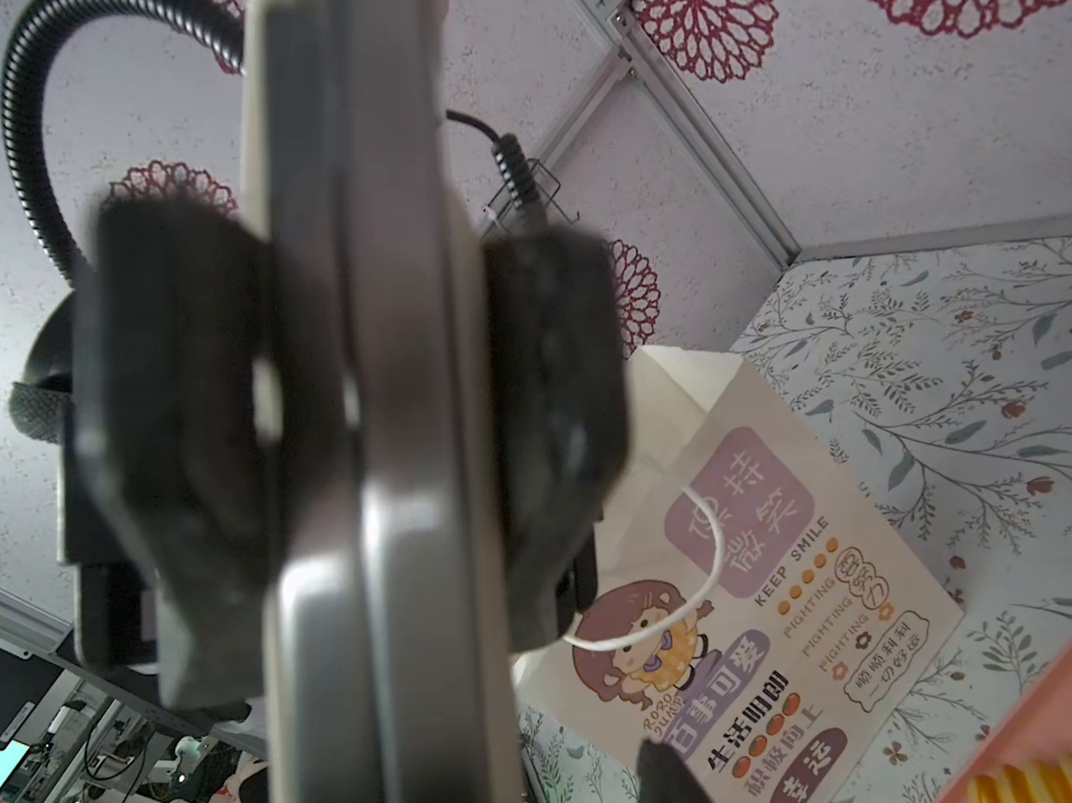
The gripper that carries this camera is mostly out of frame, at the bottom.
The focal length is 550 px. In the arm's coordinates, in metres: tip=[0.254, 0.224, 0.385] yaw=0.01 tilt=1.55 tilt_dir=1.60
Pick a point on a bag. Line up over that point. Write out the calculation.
Bag: at (771, 683)
Spot straight below the gripper: below the picture
Error right in the picture ~ -0.028 m
Error up in the picture ~ 0.183 m
Picture right, in the arm's axes = (cos(yaw), sin(yaw)) = (cos(0.01), sin(0.01)) = (1.000, 0.010)
Picture up, in the arm's axes = (-sin(yaw), cos(yaw)) = (-0.010, 1.000)
Move = error right * picture right + error up * picture up = -0.028 * (1.000, 0.010) + 0.183 * (-0.010, 1.000) = (-0.030, 0.183) m
New position = tip + move = (0.254, 0.224) + (-0.030, 0.183) = (0.224, 0.407) m
Distance to move = sqrt((-0.030)**2 + 0.183**2) = 0.185 m
Lined up before the move (within 0.02 m)? 0.185 >= 0.02, so no
